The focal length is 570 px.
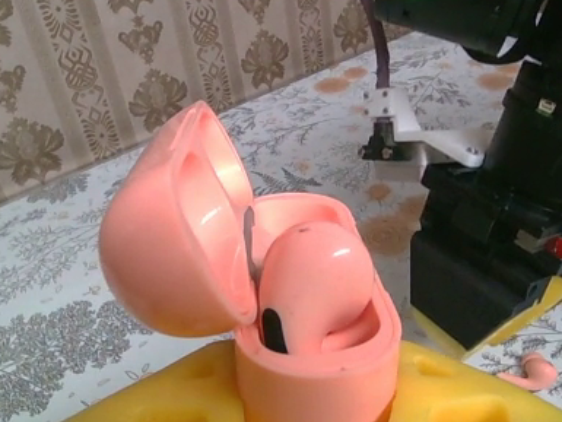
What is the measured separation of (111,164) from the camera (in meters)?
0.568

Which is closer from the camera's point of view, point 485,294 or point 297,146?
point 485,294

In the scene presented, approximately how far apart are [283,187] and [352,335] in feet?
1.410

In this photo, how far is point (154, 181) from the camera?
0.212 feet

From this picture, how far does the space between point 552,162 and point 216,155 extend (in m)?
0.183

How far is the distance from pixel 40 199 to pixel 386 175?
355 mm

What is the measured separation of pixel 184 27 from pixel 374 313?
576mm

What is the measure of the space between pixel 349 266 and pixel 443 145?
226 millimetres

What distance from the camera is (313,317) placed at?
7.1 cm

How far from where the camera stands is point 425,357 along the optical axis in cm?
8.2

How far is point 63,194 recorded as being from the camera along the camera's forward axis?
21.10 inches

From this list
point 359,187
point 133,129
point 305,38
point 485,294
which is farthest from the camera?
point 305,38

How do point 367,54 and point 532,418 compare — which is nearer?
point 532,418

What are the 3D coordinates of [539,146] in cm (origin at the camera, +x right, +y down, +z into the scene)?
(10.9, -2.7, 23.4)

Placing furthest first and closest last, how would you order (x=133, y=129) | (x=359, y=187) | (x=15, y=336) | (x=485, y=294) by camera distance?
(x=133, y=129) → (x=359, y=187) → (x=15, y=336) → (x=485, y=294)

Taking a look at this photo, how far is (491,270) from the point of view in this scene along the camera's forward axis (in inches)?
9.81

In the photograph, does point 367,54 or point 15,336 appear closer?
point 15,336

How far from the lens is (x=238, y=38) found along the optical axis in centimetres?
64.3

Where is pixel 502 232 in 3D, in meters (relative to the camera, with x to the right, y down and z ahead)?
(0.096, 0.009, 0.243)

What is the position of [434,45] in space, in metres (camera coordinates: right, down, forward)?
(0.196, -0.210, 0.705)

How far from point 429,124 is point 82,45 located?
1.148 feet

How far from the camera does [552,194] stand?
0.236m

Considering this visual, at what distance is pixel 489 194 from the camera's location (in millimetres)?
241
